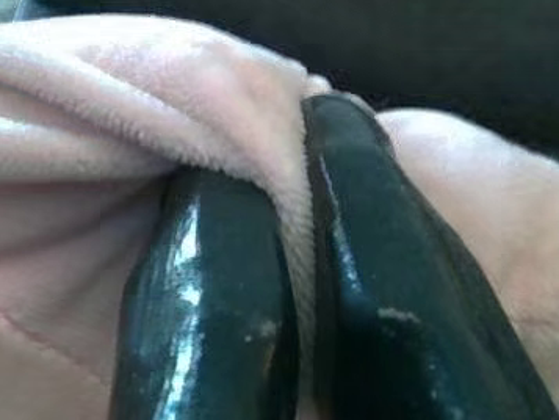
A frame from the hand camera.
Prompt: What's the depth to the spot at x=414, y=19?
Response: 49.4cm, roughly.

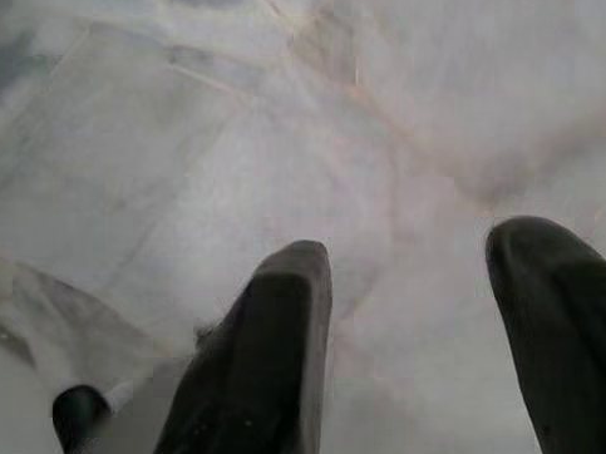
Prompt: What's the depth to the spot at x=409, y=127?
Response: 63.3cm, roughly.

